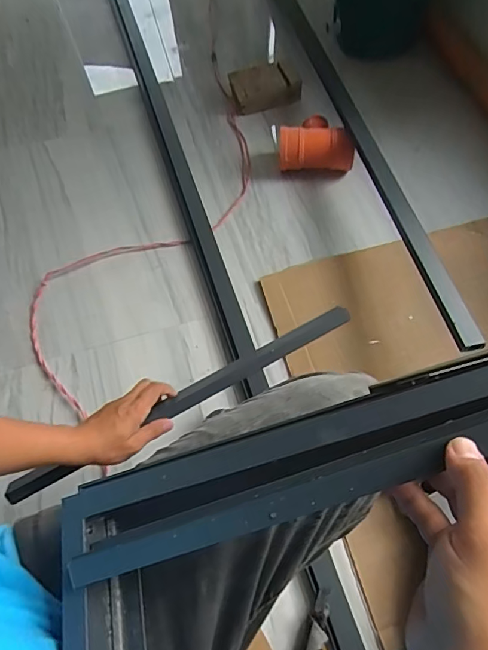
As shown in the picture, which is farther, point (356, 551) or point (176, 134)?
point (176, 134)

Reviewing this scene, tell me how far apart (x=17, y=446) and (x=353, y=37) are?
124.7cm

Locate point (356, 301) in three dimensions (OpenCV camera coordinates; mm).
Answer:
(217, -44, 895)

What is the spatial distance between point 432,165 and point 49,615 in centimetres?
135.6

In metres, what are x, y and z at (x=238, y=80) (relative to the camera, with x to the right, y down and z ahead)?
(-0.011, -0.583, 1.117)

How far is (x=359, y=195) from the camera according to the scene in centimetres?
98.5

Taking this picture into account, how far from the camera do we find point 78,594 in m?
0.30

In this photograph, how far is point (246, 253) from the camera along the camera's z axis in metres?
0.95

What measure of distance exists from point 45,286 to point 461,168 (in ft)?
3.64

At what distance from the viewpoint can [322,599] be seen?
0.64 metres

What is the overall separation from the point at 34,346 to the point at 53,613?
62.6 centimetres

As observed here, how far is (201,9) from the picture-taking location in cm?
125.5

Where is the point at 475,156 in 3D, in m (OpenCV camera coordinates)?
(0.626, -0.455, 1.248)

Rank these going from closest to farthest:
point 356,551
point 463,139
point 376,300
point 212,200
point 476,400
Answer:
point 476,400, point 356,551, point 376,300, point 212,200, point 463,139

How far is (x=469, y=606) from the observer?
19.3 centimetres

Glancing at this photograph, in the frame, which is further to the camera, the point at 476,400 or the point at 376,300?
the point at 376,300

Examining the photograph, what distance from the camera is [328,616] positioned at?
0.63 m

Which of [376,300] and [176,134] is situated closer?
[376,300]

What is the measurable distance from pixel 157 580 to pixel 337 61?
1.32 m

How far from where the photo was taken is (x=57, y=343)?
88.3 centimetres

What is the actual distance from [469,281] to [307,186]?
0.39 meters

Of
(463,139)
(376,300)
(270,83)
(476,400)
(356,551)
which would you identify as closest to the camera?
(476,400)

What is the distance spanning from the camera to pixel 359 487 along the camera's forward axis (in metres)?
0.26
